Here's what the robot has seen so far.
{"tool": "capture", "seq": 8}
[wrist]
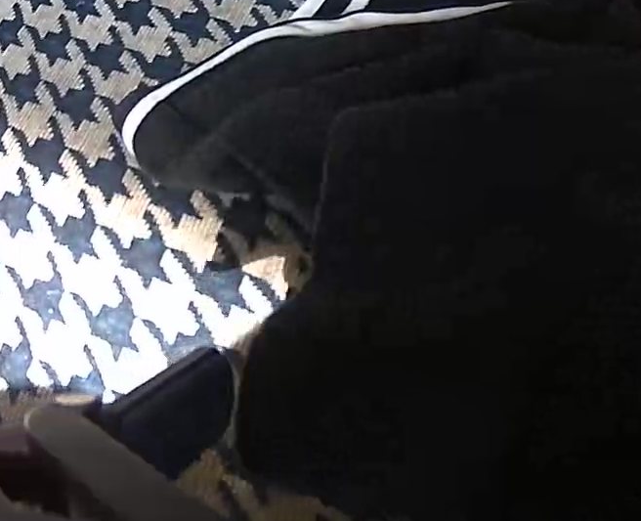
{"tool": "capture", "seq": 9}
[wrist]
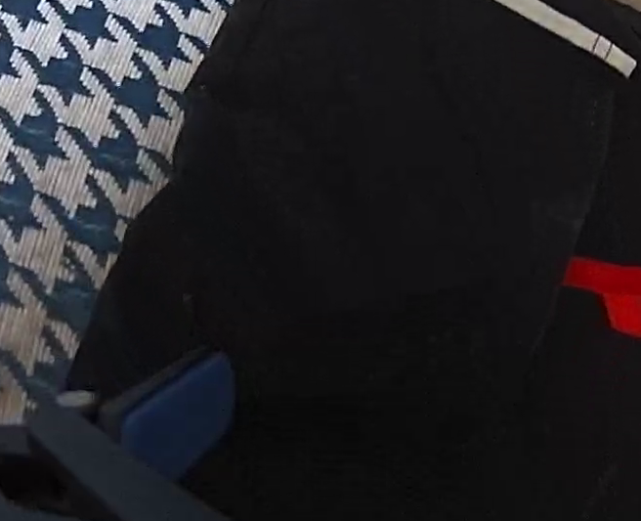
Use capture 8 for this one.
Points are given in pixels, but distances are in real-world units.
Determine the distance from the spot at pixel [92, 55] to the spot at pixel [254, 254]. ~10.3 cm.
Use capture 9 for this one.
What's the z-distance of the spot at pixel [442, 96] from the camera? ~22.4 cm.
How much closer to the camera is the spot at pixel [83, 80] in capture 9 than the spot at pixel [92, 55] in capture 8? 3.8 cm.
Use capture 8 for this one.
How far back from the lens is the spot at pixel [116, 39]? ~25.0 cm.
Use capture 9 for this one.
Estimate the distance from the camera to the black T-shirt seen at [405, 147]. ~21.4 cm.
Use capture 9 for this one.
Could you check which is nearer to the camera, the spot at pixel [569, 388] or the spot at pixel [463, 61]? The spot at pixel [569, 388].
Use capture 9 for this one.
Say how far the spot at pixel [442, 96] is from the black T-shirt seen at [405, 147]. ~2.4 cm.
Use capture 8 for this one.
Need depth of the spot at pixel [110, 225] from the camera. ~21.3 cm.
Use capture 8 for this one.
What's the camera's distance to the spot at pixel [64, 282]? ~20.5 cm.
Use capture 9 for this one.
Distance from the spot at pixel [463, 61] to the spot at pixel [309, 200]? ~7.4 cm.
